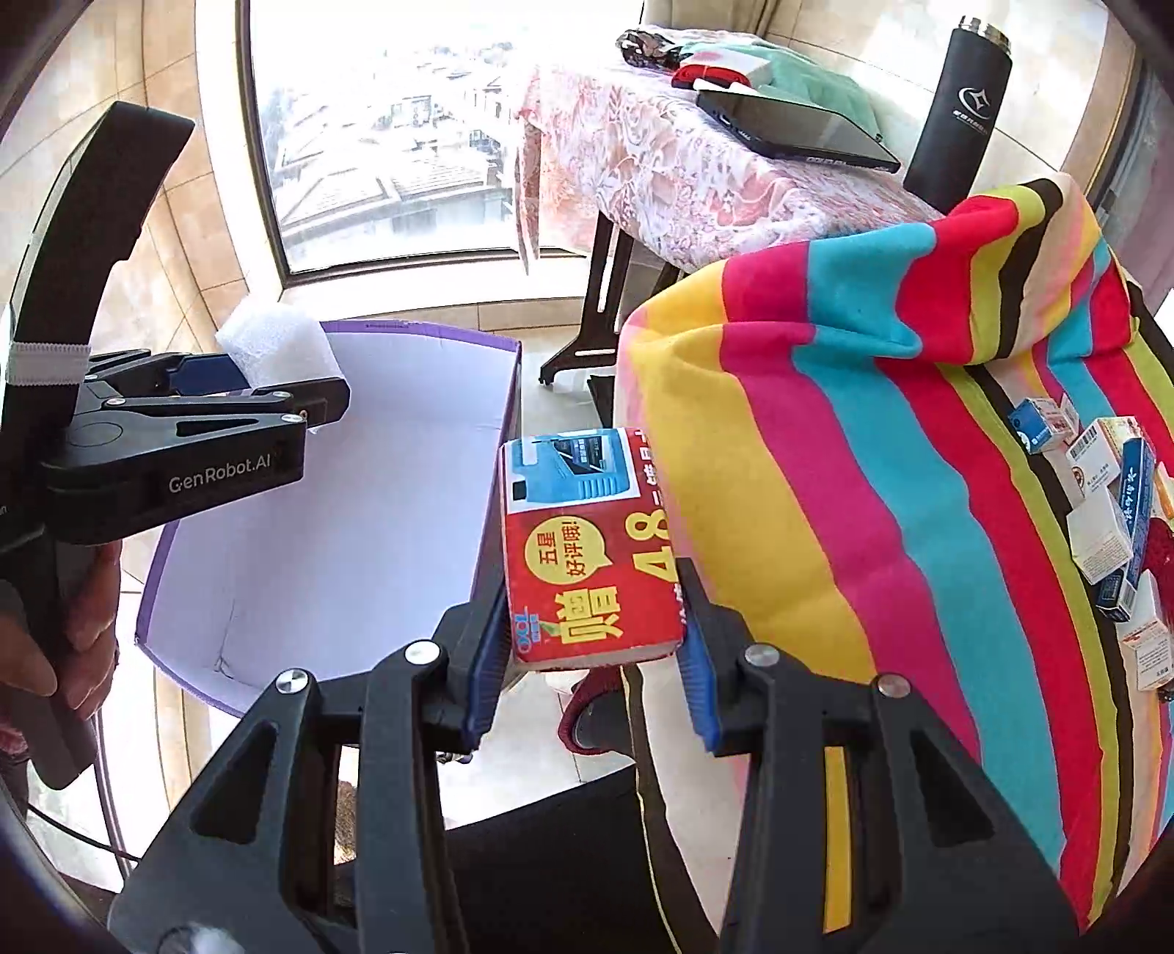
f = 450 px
**Which side of the striped multicolour cloth @ [821, 395] do I nudge, left or right, so it ends up farther from the middle of the image?
A) right B) left**
B

**Which way must the camera pan, left or right, for the striped multicolour cloth @ [821, 395] to leave the frame without ever passing the middle?
A) right B) left**
B

